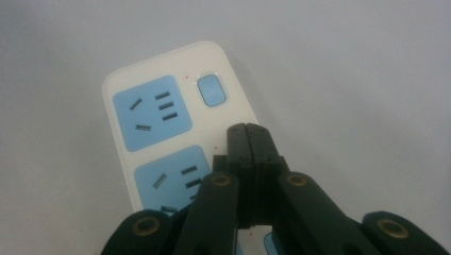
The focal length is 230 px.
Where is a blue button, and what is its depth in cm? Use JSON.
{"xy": [209, 83], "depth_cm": 12.5}
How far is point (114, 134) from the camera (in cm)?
11.6
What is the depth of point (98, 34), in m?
0.167
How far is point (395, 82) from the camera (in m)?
0.158
